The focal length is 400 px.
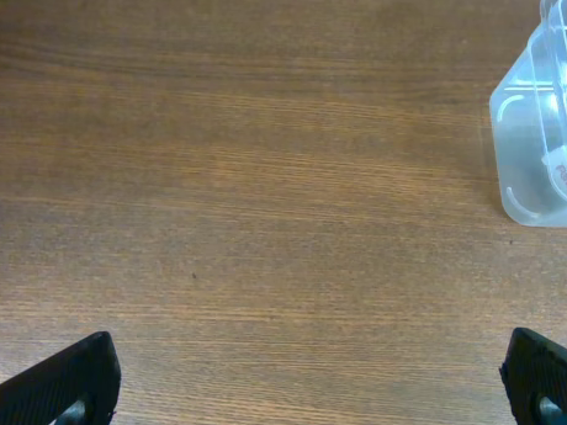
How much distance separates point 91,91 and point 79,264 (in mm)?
133

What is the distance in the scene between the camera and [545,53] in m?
0.218

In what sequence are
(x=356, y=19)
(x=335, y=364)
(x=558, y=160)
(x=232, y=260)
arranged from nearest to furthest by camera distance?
(x=558, y=160), (x=335, y=364), (x=232, y=260), (x=356, y=19)

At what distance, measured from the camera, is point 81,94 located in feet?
1.043

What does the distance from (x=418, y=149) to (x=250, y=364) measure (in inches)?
7.58

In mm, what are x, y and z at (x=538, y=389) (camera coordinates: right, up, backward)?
(53, -37, -78)

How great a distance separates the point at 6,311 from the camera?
276mm

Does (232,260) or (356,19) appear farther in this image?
(356,19)

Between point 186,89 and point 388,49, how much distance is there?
16.5 centimetres

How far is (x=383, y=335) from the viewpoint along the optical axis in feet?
0.854

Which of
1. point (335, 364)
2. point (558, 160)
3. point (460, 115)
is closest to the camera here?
point (558, 160)

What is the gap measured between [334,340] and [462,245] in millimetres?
112

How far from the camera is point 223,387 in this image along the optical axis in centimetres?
25.7

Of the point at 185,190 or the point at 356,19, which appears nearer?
the point at 185,190

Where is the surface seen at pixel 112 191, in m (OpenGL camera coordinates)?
(-0.121, 0.015, -0.295)

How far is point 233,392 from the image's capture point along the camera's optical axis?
0.256 m

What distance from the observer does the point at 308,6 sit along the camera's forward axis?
13.10 inches

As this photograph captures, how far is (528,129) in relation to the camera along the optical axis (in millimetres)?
294

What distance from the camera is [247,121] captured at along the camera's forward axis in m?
0.306

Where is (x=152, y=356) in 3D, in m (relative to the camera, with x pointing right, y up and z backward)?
(-0.084, -0.093, -0.264)

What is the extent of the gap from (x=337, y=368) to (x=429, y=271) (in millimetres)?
91

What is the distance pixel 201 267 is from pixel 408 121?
0.187m

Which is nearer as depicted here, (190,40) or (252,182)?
(252,182)
